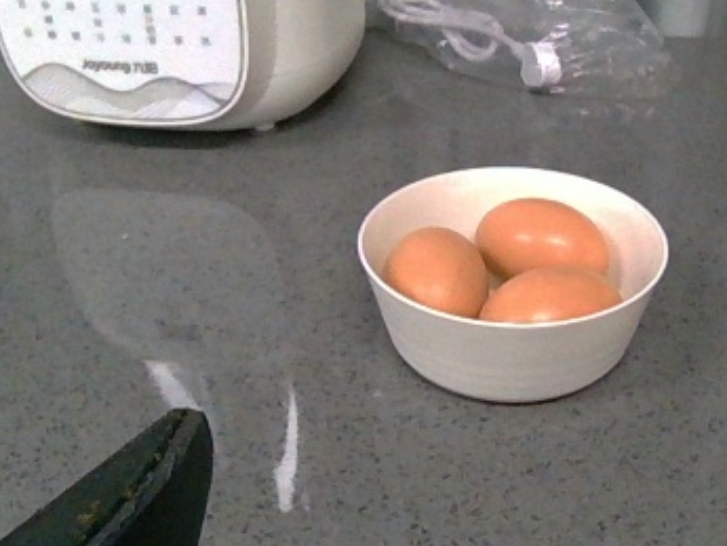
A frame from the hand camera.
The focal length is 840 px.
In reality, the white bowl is 10.8cm wide.
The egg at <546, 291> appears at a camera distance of 29.7cm.
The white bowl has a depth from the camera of 29.1cm.
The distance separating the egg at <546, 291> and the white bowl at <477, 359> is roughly 3.4cm.
